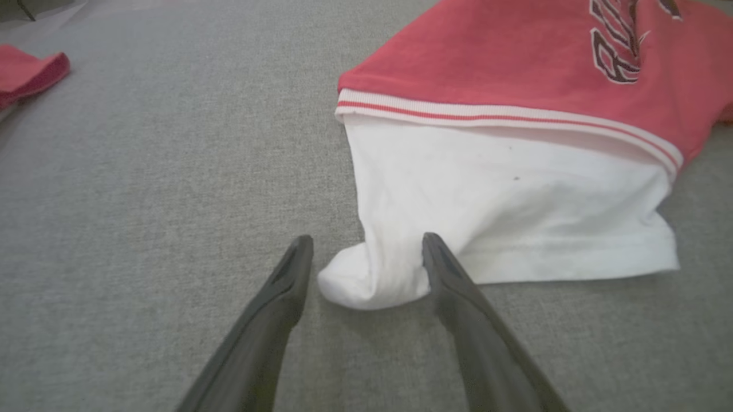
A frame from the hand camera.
Input: Distance from camera to point column 193, row 167 minus distance to point column 169, row 387: what is it (centimeters)?
Output: Depth difference is 4 cm.
Input: How far from the camera would you say point column 405, row 40 is (centimeters)?
Output: Estimated at 14 cm.
Input: How much distance separates the camera from point column 583, row 248 (centimeters)?
Output: 11 cm, roughly.
